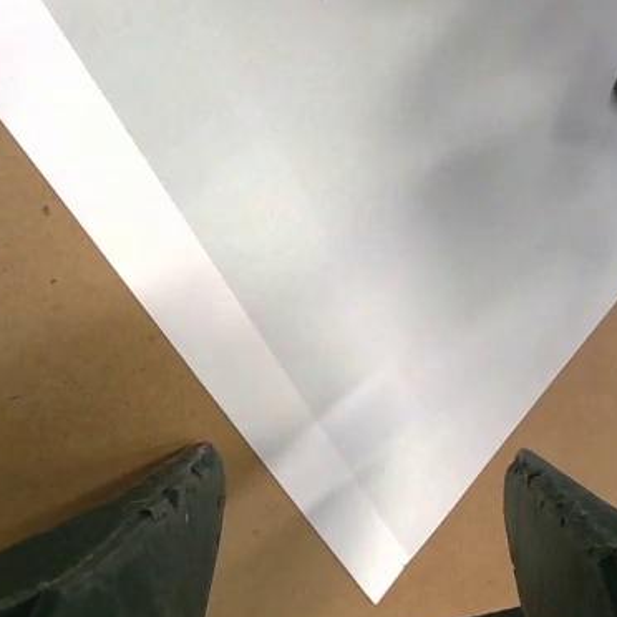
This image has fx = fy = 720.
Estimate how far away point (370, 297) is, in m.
0.171
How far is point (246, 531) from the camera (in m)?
0.164
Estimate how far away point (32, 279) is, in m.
0.118
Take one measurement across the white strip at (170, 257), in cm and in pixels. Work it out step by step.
Physical size ~ 1.6 cm
Edges: (129, 289), (196, 237)
Size in pixels = sqrt((196 - 129)**2 + (289 - 237)**2) = 85 px
